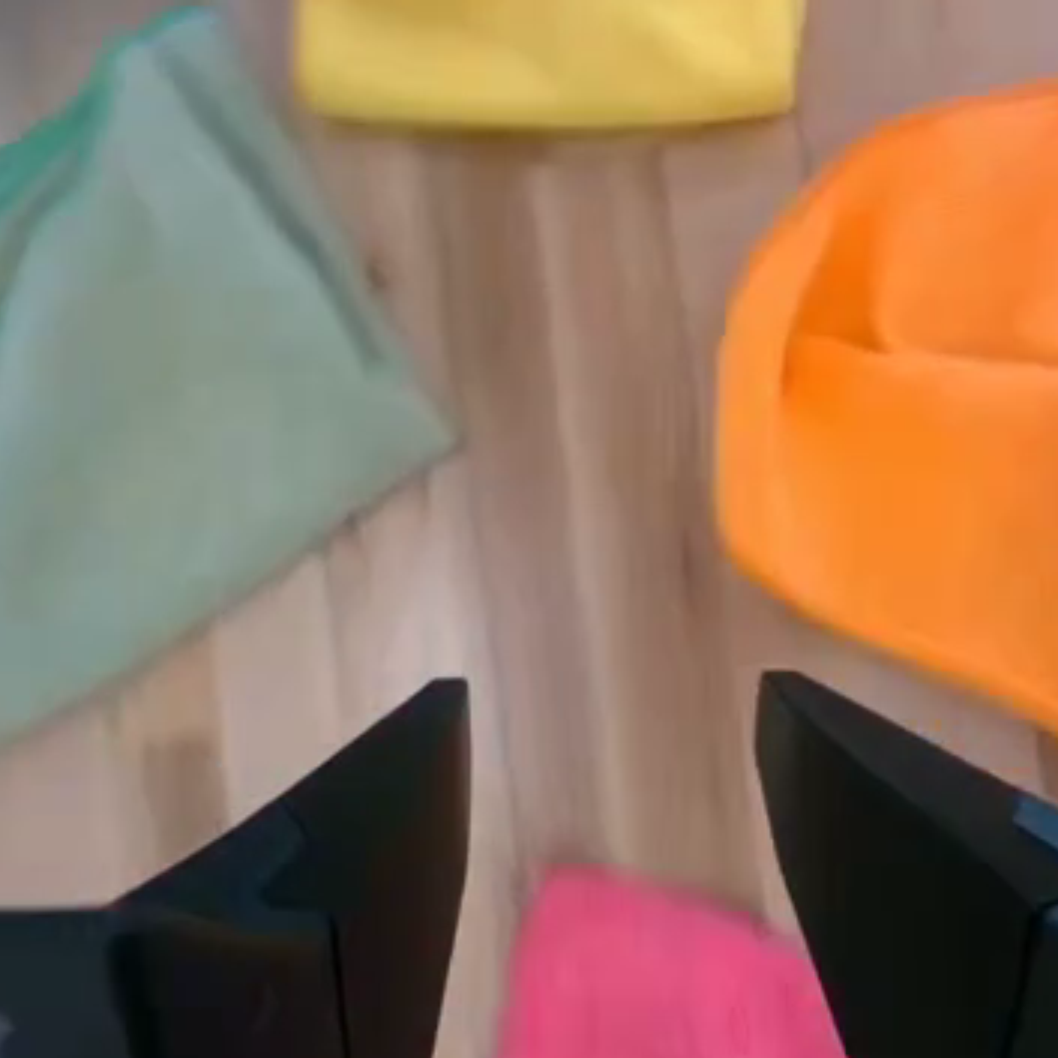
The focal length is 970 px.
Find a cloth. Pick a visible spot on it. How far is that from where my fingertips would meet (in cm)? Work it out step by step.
Where the fingertips would meet: pixel (608, 719), depth: about 11.0 cm
Cloth: pixel (406, 61), depth: about 31.7 cm
Ahead = object depth - fingertip depth = 31.7 - 11.0 = 20.7 cm
Right of the fingertips: about -4.7 cm
Down from the fingertips: about -17.9 cm
Total distance = sqrt(ahead^2 + right^2 + down^2) = sqrt(20.7^2 + (-4.7)^2 + (-17.9)^2) = 27.8 cm
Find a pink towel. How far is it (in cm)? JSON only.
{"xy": [660, 993], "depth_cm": 30.2}
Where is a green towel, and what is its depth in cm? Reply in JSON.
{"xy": [112, 370], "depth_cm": 34.8}
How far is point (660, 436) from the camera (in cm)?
31.6
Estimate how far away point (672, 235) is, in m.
0.319
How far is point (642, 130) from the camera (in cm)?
32.2
